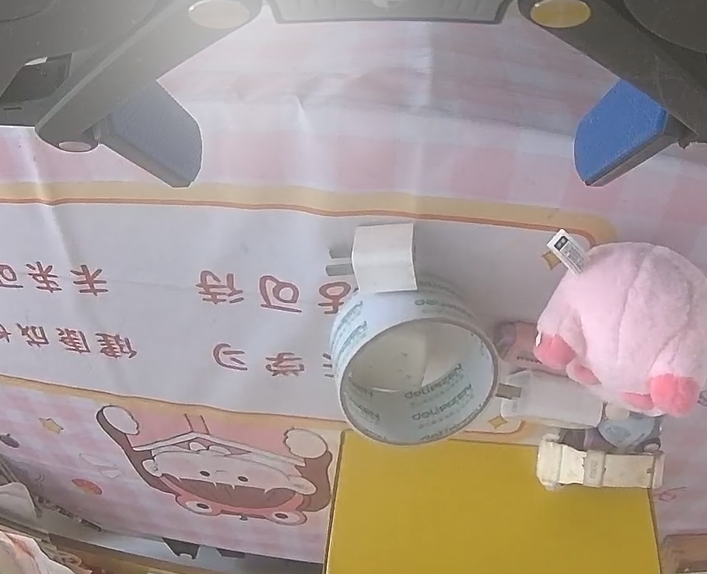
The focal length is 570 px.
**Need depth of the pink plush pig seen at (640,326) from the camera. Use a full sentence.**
Looking through the camera, the pink plush pig seen at (640,326) is about 22.3 cm away.

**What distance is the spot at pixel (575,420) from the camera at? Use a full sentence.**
The spot at pixel (575,420) has a depth from the camera of 31.6 cm.

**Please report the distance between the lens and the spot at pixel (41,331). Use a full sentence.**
The distance between the lens and the spot at pixel (41,331) is 37.9 cm.

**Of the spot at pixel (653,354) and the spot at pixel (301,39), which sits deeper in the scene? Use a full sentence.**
Of the spot at pixel (653,354) and the spot at pixel (301,39), the one sitting further away is the spot at pixel (301,39).

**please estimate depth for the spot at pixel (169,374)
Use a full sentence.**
In this image, the depth of the spot at pixel (169,374) is roughly 39.5 cm.

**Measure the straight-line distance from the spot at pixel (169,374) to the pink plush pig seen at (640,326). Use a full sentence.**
In the real scene, the spot at pixel (169,374) and the pink plush pig seen at (640,326) are separated by 30.7 cm, point to point.

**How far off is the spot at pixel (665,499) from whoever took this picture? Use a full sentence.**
The camera is separated from the spot at pixel (665,499) by 46.0 cm.

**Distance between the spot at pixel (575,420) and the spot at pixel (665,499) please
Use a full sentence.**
A straight line from the spot at pixel (575,420) to the spot at pixel (665,499) would be 24.6 cm long.

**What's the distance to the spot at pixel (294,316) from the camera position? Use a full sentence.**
The camera sees the spot at pixel (294,316) at a depth of 33.5 cm.

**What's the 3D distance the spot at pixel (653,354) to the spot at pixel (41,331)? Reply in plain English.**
Straight-line distance, the spot at pixel (653,354) to the spot at pixel (41,331): 38.7 cm.

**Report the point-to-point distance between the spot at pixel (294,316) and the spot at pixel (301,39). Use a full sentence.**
A straight line from the spot at pixel (294,316) to the spot at pixel (301,39) would be 15.5 cm long.

